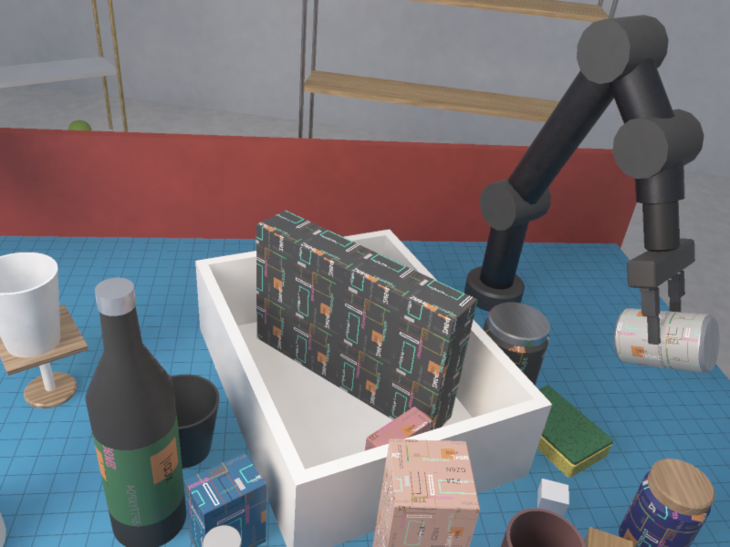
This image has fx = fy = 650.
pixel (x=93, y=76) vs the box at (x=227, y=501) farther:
Pixel (x=93, y=76).
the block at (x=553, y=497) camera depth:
29.2 in.
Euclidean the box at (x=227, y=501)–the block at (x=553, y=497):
14.5 in.
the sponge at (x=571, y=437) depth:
31.8 in.
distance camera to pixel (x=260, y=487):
24.9 in.
